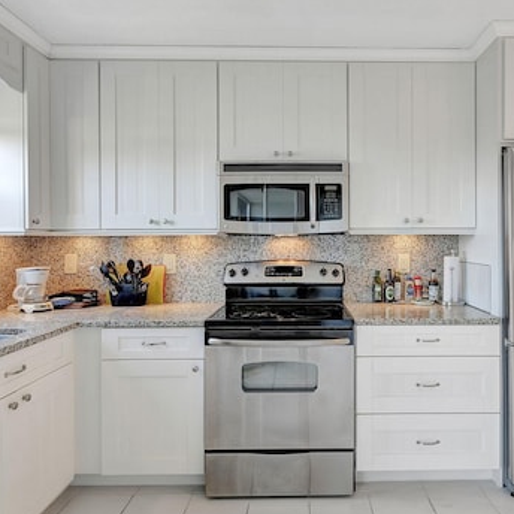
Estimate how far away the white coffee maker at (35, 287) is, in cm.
289.7
